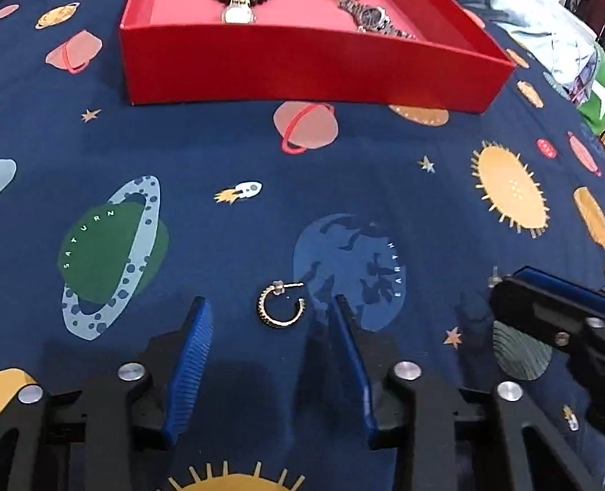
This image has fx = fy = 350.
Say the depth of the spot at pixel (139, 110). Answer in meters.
0.160
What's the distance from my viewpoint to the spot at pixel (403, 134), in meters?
0.193
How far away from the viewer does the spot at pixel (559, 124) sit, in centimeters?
27.3
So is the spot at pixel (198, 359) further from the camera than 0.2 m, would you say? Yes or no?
no
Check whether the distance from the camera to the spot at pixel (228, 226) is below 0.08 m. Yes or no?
no
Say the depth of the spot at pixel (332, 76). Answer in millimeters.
173
